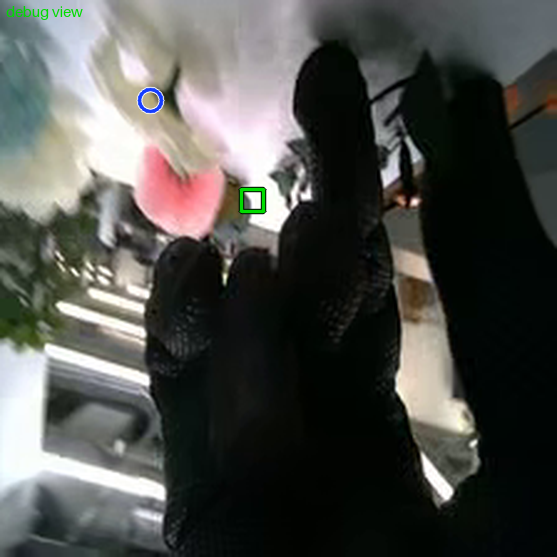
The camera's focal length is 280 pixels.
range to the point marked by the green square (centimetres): 24.2
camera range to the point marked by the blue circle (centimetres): 10.3
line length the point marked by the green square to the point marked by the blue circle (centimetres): 14.0
